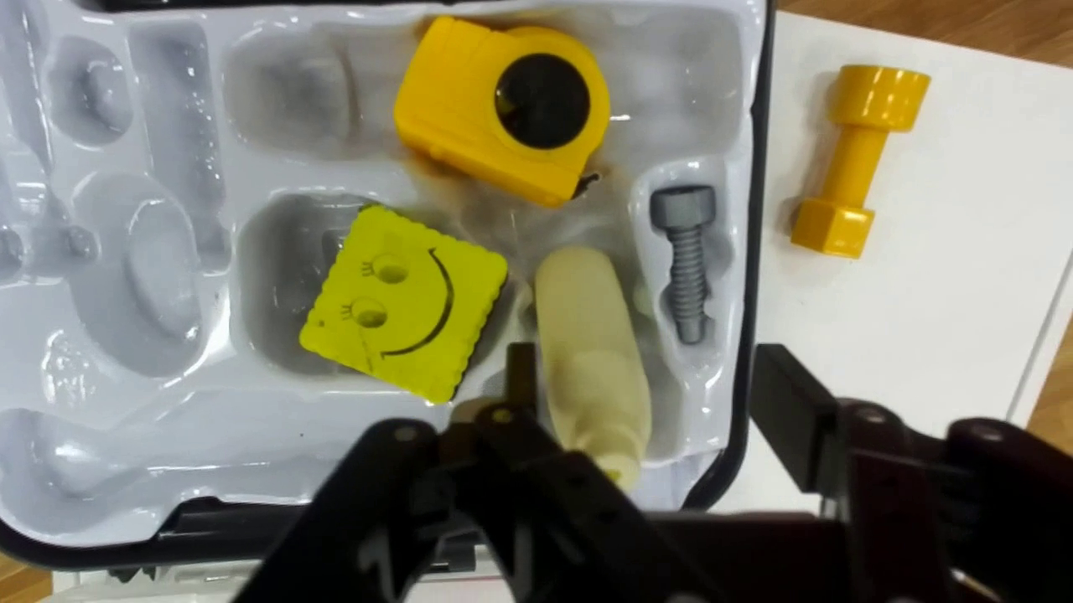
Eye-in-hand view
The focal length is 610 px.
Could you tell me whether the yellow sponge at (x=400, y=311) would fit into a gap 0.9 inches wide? No
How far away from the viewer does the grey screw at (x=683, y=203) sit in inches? 7.6 inches
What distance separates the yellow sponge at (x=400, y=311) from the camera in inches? 7.4 inches
